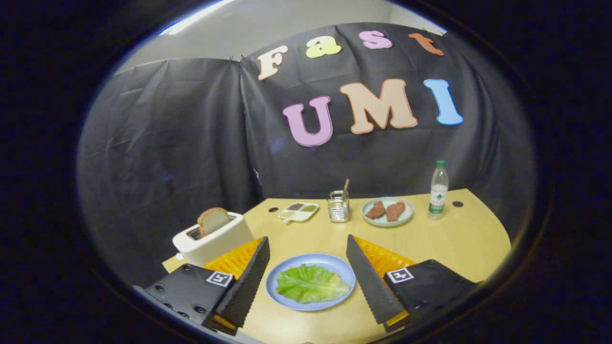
Point 375,75 vs point 232,272: is the first one farther from the camera? (yes/no)
yes

how far is point 259,201 from the pale green plate near 382,223 in real life
Reply in plain English.
Measured point to point, the pale green plate near 382,223 and point 259,201 are 906 mm apart.

Depth ordering question: point 393,184 in front of point 351,194 relative to the camera? (yes/no)
yes

Camera distance of the green lettuce leaf? Reply in plain English.
The green lettuce leaf sits 276 mm from the camera.

Where in the image do you see the small white divided tray, and how far from the camera (in millimeters)?
299,211, 698 mm

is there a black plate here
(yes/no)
no

Point to the white toaster, then give the depth in millimeters.
217,243, 279 mm

